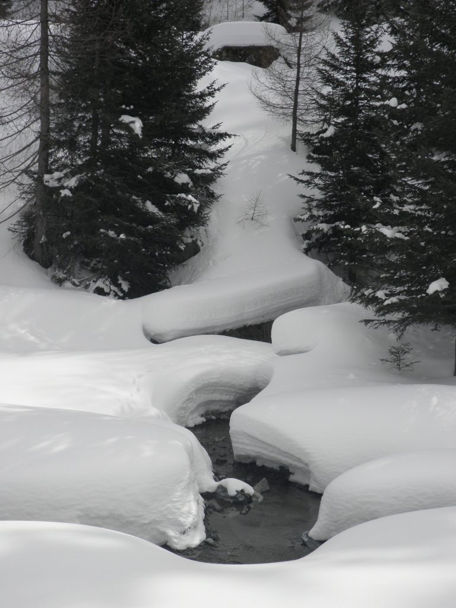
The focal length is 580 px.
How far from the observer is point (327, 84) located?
16.9 m

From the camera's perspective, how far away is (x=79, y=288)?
14336 mm

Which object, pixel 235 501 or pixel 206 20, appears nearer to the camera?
pixel 235 501

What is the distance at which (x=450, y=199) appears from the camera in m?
9.03

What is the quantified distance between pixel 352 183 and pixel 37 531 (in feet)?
43.6

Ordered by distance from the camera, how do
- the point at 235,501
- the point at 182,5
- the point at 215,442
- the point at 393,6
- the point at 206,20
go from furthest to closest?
1. the point at 206,20
2. the point at 182,5
3. the point at 393,6
4. the point at 215,442
5. the point at 235,501

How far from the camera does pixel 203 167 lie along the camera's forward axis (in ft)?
52.8

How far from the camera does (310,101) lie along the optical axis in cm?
1964

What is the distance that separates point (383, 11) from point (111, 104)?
11.8 metres

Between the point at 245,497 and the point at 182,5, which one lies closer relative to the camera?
the point at 245,497

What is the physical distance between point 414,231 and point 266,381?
366 centimetres

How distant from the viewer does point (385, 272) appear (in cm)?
988

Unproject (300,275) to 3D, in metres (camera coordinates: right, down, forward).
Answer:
(1.75, -0.68, 14.02)

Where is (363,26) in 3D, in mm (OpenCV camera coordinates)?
(3747, -7665, 15977)

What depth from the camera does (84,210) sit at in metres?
13.8

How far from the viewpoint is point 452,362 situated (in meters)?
11.1

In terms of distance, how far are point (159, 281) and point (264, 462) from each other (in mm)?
7785

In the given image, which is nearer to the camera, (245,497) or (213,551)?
(213,551)

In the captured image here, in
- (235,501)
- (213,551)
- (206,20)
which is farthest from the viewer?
(206,20)

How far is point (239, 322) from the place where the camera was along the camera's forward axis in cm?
1304

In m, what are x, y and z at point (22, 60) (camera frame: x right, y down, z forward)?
(-5.05, -5.96, 14.19)

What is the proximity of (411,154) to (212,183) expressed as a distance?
31.0ft

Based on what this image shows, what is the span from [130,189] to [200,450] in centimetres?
849
